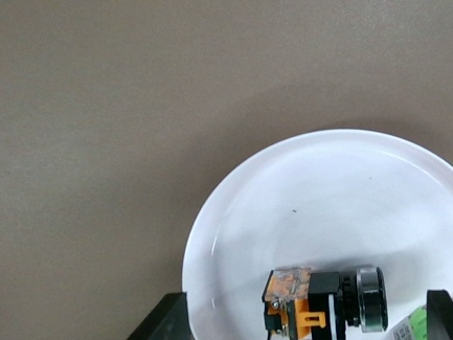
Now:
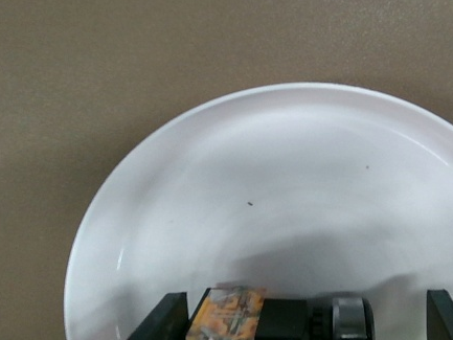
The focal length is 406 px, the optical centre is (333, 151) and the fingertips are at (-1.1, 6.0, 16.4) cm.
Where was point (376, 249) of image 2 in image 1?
[382, 232]
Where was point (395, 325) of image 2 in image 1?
[401, 284]
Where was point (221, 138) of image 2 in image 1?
[271, 170]
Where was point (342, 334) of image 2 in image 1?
[364, 290]
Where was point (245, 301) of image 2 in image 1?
[298, 276]
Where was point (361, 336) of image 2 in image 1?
[376, 290]
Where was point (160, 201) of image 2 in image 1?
[234, 216]
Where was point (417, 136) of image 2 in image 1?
[401, 155]
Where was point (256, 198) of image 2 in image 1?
[298, 206]
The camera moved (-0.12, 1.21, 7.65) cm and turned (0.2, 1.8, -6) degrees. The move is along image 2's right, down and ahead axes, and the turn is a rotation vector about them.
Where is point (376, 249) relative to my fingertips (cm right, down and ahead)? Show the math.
Match in image 1: (382, 232)
Lens distortion: small
Without the rotation = (382, 232) rotated by (-0.2, -1.8, 6) degrees = (360, 237)
Shift in x = 360 − 376 = -16 px
Pixels from centre = 360 − 333 = 27 px
Depth = (focal length × move right − pixels from centre × move ahead) / shift = (406 × (-0.12) − 27 × 7.65) / (-16) = (-48.72 − 206.55) / (-16) = -255.27 / (-16) = 16.0 cm
Right of the camera = (x − centre x) × depth / focal length = (376 − 333) × 16.0 / 406 = 1.7 cm
Down from the camera = (y − centre y) × depth / focal length = (249 − 151) × 16.0 / 406 = 3.9 cm
Offset = (right, down, depth) − fingertips = (1.7, 3.9, 16.0) − (-1.1, 6.0, 16.4) = (2.8, -2.1, -0.4) cm
If I closed now, would that point be between the fingertips? no
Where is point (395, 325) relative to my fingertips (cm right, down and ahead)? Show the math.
Match in image 1: (401, 284)
Lens distortion: small
Without the rotation = (401, 284) rotated by (-0.2, -1.8, 6) degrees = (374, 291)
Shift in y = 291 − 325 = -34 px
Pixels from centre = 291 − 151 = 140 px
Depth = (focal length × move down − pixels from centre × move ahead) / shift = (406 × 1.21 − 140 × 7.65) / (-34) = (491.26 − 1071) / (-34) = -579.74 / (-34) = 17.1 cm
Right of the camera = (x − centre x) × depth / focal length = (395 − 333) × 17.1 / 406 = 2.6 cm
Down from the camera = (y − centre y) × depth / focal length = (325 − 151) × 17.1 / 406 = 7.3 cm
Offset = (right, down, depth) − fingertips = (2.6, 7.3, 17.1) − (-1.1, 6.0, 16.4) = (3.7, 1.3, 0.7) cm
If I closed now, would that point be between the fingertips? maybe
